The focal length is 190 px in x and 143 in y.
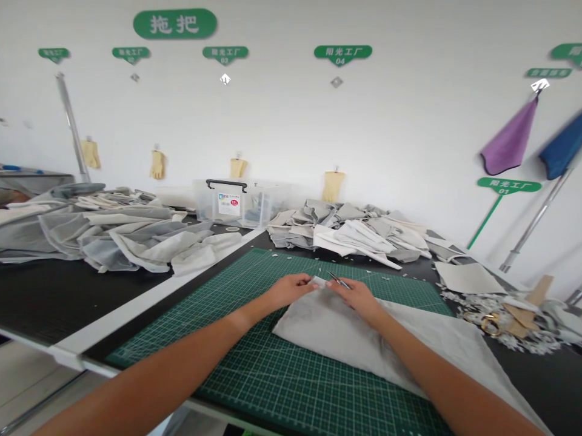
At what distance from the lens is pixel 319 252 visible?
74.4 cm

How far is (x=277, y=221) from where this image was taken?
40.55 inches

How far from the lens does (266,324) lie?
1.249 feet

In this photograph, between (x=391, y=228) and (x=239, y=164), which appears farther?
(x=239, y=164)

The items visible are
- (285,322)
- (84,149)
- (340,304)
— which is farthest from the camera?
(84,149)

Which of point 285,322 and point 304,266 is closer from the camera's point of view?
point 285,322

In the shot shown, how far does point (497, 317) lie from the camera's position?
0.43m

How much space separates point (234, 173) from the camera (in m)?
1.56

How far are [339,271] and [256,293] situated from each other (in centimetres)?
27.2

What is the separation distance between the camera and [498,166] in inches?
38.64

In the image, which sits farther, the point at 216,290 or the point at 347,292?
the point at 216,290

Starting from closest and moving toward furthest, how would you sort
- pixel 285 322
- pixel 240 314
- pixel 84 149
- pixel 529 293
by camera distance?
pixel 240 314, pixel 285 322, pixel 529 293, pixel 84 149

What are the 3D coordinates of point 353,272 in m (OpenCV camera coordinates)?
(0.205, 0.236, 0.593)

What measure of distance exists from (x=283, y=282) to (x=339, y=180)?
1080 mm

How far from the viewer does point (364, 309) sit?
363mm

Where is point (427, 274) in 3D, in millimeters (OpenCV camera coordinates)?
(486, 267, 626)

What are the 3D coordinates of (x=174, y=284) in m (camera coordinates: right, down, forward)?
(-0.282, 0.217, 0.482)

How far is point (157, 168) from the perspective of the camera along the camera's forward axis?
185.4 centimetres

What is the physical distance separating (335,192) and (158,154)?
1.66 m

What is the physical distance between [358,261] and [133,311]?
0.64 m

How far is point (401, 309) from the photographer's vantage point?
0.43m

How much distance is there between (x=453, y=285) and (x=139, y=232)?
1.04m

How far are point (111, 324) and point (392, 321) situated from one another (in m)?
0.52
